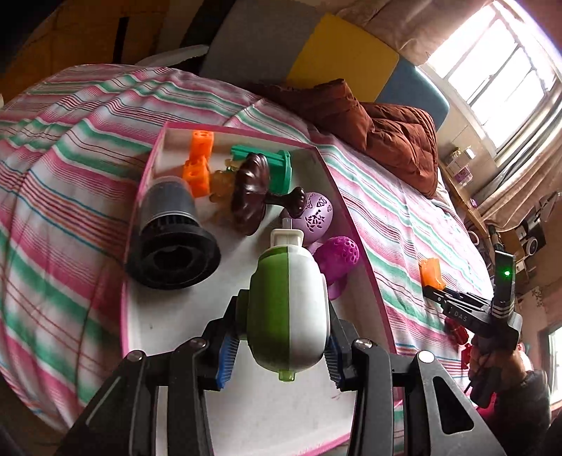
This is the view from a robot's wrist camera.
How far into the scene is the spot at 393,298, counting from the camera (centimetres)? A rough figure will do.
23cm
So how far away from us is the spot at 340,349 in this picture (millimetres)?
74mm
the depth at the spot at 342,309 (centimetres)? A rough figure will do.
18cm
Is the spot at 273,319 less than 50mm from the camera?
no
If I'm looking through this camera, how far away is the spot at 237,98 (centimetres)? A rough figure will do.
32cm
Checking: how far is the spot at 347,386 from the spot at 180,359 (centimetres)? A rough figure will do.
6cm
